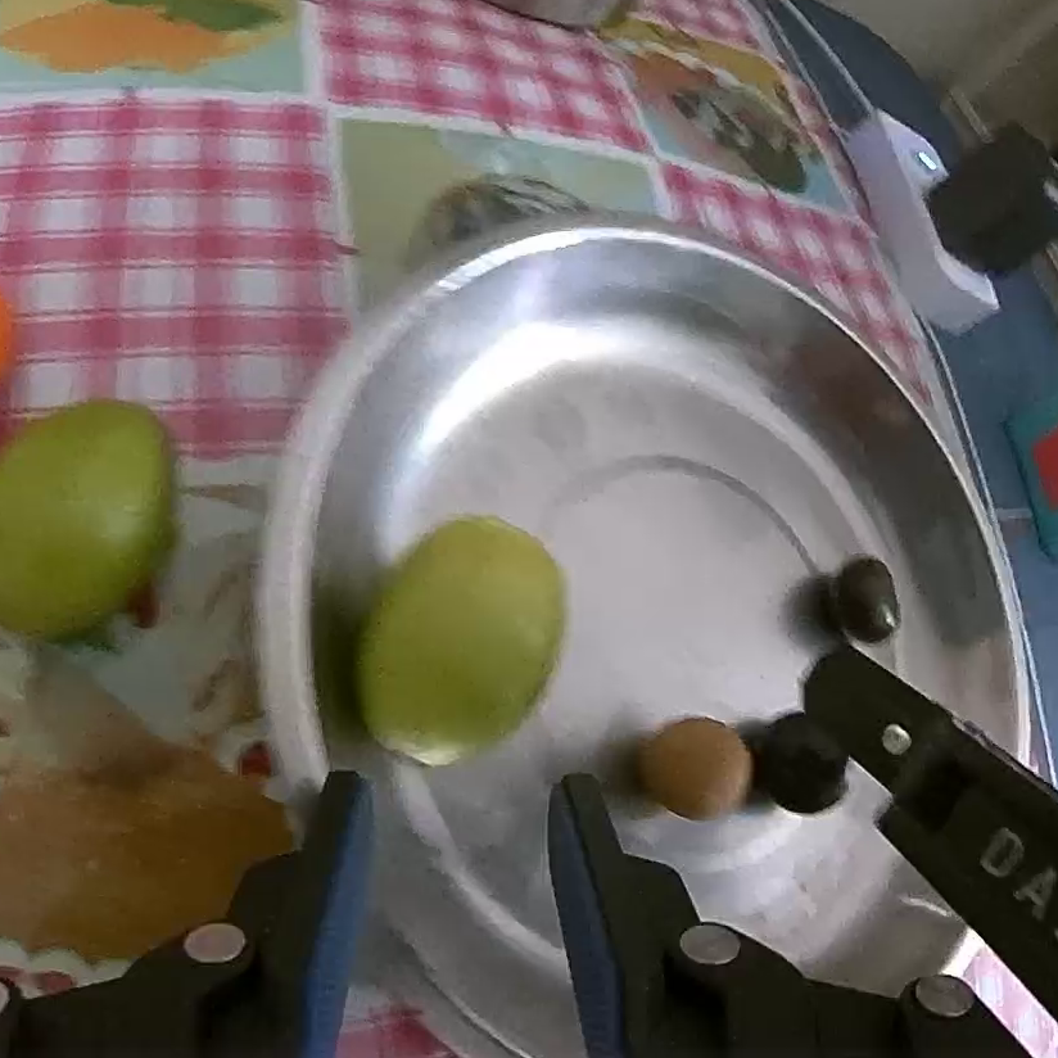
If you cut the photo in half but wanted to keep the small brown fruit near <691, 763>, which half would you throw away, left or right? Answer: left
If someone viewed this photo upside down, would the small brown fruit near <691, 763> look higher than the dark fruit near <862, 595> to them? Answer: yes
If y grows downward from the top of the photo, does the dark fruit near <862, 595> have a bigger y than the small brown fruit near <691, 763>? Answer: no
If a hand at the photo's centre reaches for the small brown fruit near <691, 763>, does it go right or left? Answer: right
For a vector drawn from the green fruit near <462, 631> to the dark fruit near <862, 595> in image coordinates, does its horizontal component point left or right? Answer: right
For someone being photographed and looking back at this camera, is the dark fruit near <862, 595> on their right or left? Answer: left
